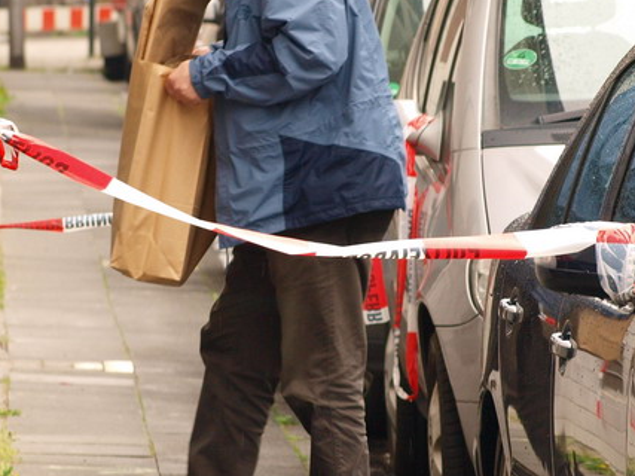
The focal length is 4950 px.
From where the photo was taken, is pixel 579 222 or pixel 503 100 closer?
pixel 579 222

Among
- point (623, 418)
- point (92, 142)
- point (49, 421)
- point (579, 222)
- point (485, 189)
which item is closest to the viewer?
point (623, 418)

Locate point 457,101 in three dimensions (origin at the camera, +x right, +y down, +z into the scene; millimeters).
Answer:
(420, -408, 14863)

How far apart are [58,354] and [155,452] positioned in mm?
4340

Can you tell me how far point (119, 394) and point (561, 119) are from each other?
5237 mm

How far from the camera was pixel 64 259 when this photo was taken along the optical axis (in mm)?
27903

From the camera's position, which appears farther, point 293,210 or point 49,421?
point 49,421

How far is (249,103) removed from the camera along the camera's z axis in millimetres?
12806

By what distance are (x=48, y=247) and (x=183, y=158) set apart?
52.2 ft

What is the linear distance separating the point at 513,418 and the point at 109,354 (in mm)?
10045

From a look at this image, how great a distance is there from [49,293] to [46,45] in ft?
177

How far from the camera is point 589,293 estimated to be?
9688 millimetres

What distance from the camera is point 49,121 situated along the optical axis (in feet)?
149

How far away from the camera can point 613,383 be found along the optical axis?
31.6ft

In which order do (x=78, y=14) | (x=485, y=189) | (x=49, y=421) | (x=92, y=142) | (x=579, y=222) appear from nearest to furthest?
(x=579, y=222) < (x=485, y=189) < (x=49, y=421) < (x=92, y=142) < (x=78, y=14)

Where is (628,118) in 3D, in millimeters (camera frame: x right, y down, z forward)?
(695, -268, 11065)

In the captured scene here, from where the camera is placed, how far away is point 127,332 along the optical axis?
23.0 m

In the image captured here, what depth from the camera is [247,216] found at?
1273cm

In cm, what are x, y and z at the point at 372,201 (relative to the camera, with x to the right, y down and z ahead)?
(14, -9, 1291)

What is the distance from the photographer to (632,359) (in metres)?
9.36

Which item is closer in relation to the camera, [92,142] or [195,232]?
[195,232]

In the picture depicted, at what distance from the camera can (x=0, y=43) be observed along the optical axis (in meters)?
77.7

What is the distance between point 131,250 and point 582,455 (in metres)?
2.93
